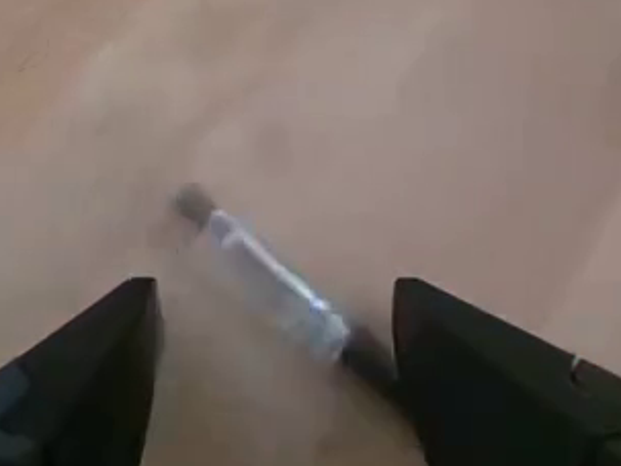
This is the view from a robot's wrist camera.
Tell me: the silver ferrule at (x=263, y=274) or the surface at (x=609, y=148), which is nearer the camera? silver ferrule at (x=263, y=274)
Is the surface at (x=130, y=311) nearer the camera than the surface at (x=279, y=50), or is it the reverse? surface at (x=130, y=311)
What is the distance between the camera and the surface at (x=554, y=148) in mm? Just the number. 142
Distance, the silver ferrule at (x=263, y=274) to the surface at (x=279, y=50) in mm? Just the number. 45
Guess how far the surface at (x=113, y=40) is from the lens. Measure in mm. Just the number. 120
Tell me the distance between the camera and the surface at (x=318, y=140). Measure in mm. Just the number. 128
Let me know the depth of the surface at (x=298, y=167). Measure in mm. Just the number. 125
